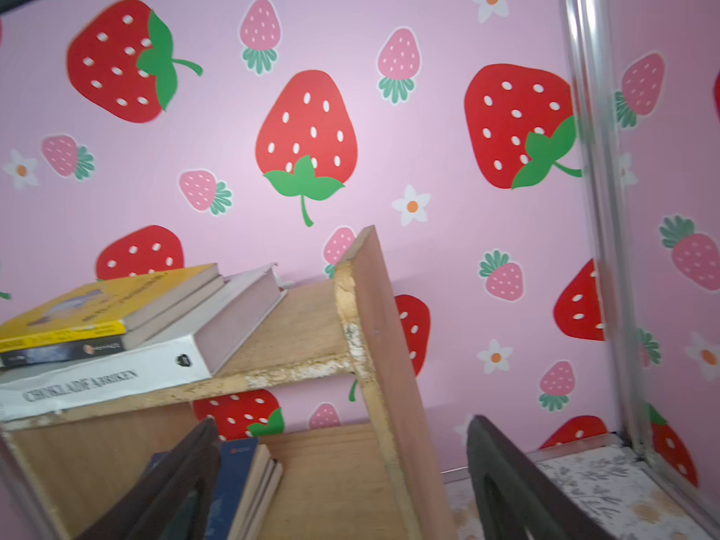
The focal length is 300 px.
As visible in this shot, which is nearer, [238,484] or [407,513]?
[407,513]

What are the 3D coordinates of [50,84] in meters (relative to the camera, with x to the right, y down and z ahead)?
(-0.518, -0.290, 0.469)

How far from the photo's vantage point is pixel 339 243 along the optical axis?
53.0 cm

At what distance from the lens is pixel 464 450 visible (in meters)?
0.616

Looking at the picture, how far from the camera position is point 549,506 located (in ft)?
0.211

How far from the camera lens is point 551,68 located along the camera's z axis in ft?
1.541

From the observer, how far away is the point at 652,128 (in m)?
0.406

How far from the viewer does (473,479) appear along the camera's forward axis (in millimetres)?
95

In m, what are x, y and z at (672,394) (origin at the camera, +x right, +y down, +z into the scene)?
(0.482, 0.181, 0.503)

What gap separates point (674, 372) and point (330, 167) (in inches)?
23.71

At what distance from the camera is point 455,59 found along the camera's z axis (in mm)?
466

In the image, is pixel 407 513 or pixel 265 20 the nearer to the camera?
pixel 407 513

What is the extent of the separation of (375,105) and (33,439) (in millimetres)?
584

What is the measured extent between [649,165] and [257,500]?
642mm

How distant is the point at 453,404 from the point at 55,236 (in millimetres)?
798

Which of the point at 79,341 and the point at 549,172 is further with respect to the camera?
the point at 549,172

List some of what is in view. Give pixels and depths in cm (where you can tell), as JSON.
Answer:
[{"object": "thick white book", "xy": [94, 377], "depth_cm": 24.9}, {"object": "yellow book", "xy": [70, 310]}]

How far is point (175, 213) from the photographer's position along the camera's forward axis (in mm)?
516
